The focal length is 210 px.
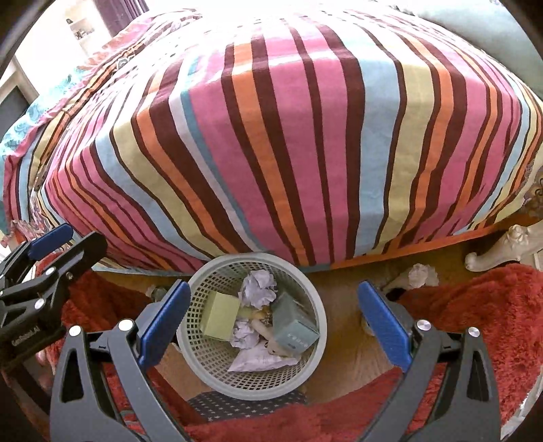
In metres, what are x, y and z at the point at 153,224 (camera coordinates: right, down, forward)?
(-0.169, 0.003, 0.255)

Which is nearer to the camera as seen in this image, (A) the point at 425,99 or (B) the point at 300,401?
(A) the point at 425,99

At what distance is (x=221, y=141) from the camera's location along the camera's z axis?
0.163 metres

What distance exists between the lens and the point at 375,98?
127mm

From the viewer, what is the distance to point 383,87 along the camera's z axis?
0.120m

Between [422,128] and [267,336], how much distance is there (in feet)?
1.126

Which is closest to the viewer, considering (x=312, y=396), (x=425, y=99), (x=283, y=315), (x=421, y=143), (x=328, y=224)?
(x=425, y=99)

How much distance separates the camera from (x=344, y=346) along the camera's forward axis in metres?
0.421

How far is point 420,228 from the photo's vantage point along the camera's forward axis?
27.3 centimetres

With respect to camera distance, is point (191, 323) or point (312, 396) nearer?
point (191, 323)

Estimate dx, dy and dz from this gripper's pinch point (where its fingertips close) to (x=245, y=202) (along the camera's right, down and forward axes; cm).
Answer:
(-3.4, -5.8, 9.3)

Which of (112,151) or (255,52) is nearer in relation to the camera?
(255,52)

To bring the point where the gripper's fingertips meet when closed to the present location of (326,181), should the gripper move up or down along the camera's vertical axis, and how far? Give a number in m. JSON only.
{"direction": "up", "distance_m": 0.077}

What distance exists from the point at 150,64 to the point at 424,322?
445 mm

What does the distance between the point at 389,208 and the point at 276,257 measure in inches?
7.10

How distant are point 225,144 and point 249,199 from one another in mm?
70

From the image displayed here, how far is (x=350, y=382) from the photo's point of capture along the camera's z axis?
0.372 meters

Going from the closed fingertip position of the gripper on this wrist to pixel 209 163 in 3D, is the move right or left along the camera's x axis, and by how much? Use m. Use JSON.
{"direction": "left", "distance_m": 0.062}

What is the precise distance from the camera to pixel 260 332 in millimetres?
306

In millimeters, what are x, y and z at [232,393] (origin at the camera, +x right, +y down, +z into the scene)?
(-67, 265, 238)

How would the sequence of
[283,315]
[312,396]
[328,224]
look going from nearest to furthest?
[328,224], [283,315], [312,396]

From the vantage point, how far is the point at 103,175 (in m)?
0.182

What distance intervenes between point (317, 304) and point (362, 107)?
25.3 cm

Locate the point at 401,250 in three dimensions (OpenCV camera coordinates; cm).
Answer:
(24.0, 5.3, 34.8)

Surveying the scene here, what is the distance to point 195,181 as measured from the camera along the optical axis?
0.197m

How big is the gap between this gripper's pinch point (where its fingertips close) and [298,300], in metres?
0.249

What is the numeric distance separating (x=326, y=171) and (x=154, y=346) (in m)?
0.185
